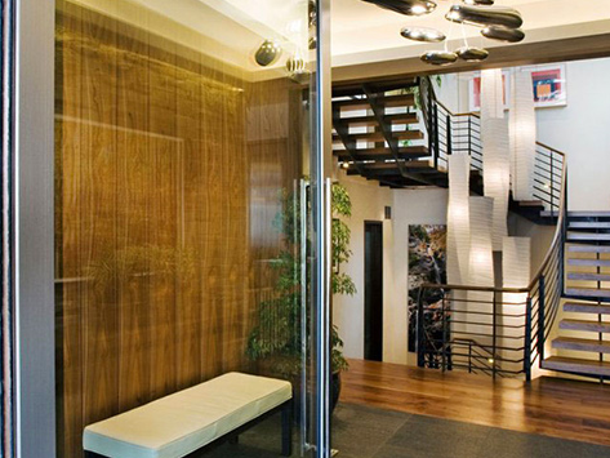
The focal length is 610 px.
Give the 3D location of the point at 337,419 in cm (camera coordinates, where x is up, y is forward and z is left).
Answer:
(-135, 438, -21)

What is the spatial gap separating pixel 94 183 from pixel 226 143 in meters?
0.64

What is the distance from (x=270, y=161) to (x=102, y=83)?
819 millimetres

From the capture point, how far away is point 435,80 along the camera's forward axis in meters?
9.17

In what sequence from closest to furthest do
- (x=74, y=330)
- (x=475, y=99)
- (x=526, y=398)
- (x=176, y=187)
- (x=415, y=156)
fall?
(x=74, y=330) < (x=176, y=187) < (x=526, y=398) < (x=415, y=156) < (x=475, y=99)

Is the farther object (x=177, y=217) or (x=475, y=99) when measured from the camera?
(x=475, y=99)

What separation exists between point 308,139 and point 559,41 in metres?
2.70

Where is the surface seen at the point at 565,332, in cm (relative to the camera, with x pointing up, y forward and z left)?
(-135, 843, -341)

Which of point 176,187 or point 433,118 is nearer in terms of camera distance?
point 176,187

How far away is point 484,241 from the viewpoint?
7.00 metres

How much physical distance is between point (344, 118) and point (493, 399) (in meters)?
3.24

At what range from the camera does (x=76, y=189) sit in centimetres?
145

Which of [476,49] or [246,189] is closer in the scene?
[246,189]

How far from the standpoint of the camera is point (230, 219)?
2.10 metres

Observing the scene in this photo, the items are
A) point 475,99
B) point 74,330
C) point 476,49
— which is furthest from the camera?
point 475,99

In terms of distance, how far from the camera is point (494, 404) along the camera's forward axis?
16.1 feet

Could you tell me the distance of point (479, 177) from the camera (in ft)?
27.3

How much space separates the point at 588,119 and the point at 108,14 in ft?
28.2

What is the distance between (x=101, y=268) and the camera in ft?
5.16

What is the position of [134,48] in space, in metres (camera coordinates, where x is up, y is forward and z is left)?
(0.52, 1.68, 0.49)

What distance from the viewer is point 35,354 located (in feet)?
4.23

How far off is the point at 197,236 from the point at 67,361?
64 centimetres

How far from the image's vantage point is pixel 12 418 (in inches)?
49.9
